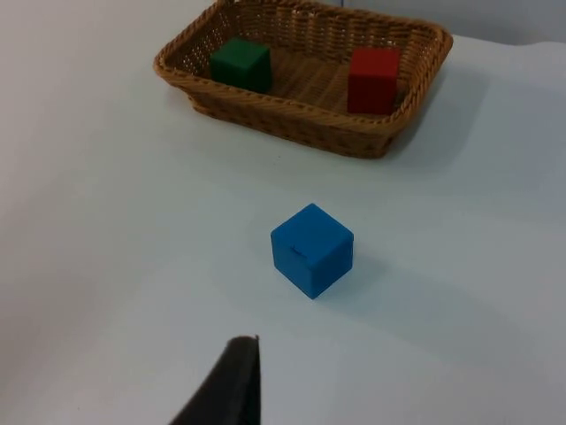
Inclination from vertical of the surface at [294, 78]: 90 deg
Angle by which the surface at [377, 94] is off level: 89 deg
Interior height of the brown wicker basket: 0.06 metres
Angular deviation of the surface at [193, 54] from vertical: 13 deg
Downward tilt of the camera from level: 48 deg
